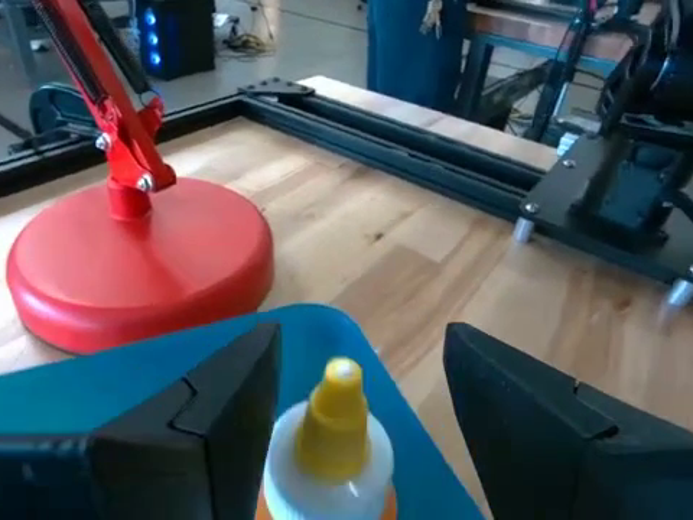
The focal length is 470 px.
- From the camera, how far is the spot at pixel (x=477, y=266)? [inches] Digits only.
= 12.9
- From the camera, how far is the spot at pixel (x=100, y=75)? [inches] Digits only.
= 9.0
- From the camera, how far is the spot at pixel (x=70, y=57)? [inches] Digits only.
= 9.0
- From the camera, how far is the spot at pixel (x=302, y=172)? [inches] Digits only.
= 16.2
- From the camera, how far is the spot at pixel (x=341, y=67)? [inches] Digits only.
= 140.7
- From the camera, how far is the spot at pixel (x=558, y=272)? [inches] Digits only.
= 13.0
